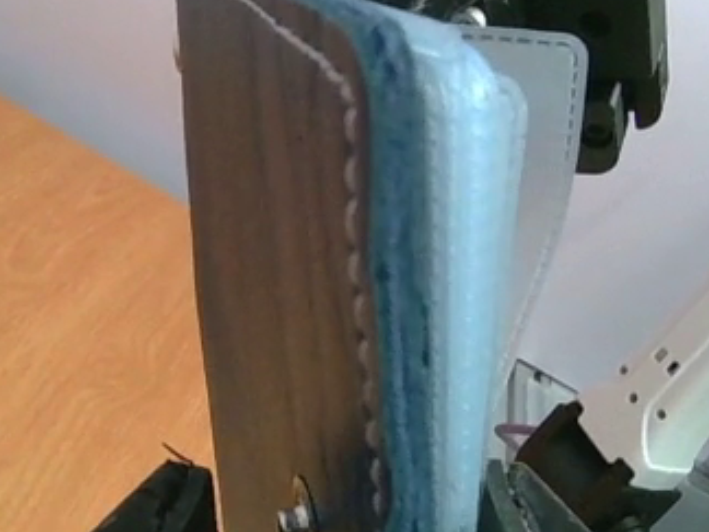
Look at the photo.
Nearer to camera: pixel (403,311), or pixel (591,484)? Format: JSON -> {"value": "pixel (403,311)"}
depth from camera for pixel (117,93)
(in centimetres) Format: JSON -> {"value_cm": 81.1}
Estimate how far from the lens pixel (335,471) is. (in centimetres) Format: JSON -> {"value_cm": 8.3}
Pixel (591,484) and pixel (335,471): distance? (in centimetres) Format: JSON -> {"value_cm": 45.7}
